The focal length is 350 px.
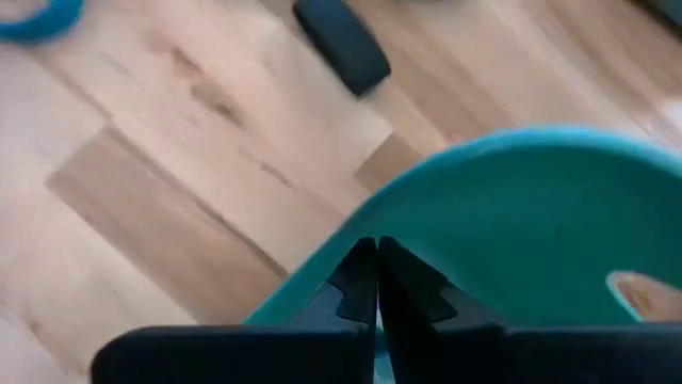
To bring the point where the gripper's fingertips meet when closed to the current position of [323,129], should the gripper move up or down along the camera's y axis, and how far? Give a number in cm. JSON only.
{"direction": "up", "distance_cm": 4.9}

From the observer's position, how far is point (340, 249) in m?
0.16

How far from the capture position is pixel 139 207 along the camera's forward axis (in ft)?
0.52

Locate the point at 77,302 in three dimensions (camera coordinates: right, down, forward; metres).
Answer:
(-0.121, 0.050, 0.154)

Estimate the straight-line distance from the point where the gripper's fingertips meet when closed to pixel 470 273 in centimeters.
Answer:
6.9

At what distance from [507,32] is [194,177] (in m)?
0.18

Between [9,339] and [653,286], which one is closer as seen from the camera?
[9,339]

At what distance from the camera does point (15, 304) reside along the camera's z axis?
0.15 m

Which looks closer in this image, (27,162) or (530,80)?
(27,162)

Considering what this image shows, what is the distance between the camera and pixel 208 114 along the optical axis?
166mm

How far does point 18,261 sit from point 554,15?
11.59 inches

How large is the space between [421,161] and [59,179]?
6.73 inches

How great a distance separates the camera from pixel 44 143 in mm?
157

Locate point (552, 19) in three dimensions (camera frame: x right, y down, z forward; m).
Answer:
(0.114, -0.096, 0.190)

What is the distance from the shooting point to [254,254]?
0.16 m

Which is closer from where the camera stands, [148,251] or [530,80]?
[148,251]

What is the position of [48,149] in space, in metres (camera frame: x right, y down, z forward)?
(-0.137, -0.019, 0.157)

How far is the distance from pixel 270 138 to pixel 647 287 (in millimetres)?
213

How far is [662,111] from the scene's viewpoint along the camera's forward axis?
193mm

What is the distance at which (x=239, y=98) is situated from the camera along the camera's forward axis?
6.64 inches

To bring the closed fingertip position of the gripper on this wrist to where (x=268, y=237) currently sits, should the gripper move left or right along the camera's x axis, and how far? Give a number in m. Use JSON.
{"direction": "left", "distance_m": 0.048}

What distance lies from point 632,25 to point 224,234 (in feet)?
0.82

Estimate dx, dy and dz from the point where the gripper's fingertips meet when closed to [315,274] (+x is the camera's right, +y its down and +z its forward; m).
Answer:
(-0.025, 0.020, 0.053)

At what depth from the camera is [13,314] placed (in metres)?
0.15

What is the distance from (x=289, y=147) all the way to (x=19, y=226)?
12.5 centimetres
